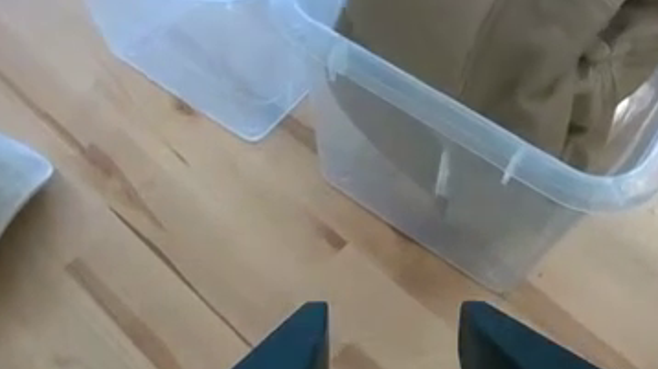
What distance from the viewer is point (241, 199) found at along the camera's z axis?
0.387m

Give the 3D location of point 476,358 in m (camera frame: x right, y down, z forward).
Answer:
(0.024, 0.029, 0.096)

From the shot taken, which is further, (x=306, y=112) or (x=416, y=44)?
(x=306, y=112)

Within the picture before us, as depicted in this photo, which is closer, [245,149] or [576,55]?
[576,55]

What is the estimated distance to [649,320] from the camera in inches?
13.59

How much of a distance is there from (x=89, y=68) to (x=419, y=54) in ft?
0.886

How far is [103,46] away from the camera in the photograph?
456 mm

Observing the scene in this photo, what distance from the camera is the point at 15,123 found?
41.7 centimetres

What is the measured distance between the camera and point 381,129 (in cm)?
28.6

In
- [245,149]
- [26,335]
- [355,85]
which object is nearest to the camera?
[355,85]

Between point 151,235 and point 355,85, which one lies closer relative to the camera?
point 355,85

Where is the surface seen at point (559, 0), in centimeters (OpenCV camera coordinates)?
(9.8, -7.8, 25.8)

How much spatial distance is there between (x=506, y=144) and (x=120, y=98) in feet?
0.972

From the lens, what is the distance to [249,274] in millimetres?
359

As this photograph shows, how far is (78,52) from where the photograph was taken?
0.453 meters

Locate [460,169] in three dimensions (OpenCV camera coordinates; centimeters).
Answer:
(5.9, -0.6, 27.0)

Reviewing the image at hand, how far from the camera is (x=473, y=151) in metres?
0.236

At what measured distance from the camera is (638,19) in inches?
11.71

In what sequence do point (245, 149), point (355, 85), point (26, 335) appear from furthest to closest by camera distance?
point (245, 149) → point (26, 335) → point (355, 85)

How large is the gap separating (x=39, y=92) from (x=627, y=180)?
1.257 feet

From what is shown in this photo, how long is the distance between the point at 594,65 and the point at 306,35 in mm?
139

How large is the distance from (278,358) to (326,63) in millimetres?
191

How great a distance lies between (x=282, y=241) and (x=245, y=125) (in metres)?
0.092
